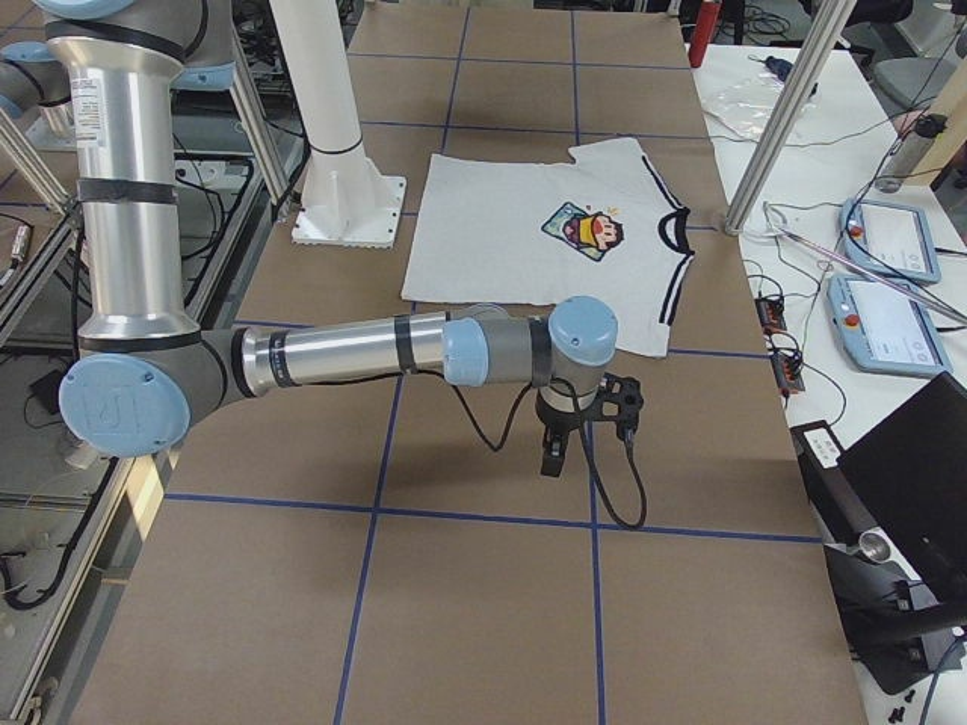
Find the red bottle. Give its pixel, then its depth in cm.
(704, 24), 199.6 cm
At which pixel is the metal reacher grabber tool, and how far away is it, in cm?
(775, 221), 162.0 cm
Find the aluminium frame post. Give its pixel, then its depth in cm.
(821, 30), 102.5 cm
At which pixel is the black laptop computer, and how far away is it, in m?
(905, 476), 0.880 m
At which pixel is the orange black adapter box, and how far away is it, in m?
(769, 310), 1.383 m
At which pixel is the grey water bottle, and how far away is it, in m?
(916, 139), 1.615 m
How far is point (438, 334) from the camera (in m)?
0.73
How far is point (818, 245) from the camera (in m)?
1.55
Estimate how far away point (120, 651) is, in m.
0.89
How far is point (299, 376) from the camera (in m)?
0.73
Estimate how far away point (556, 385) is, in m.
0.66
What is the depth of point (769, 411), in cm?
114.5
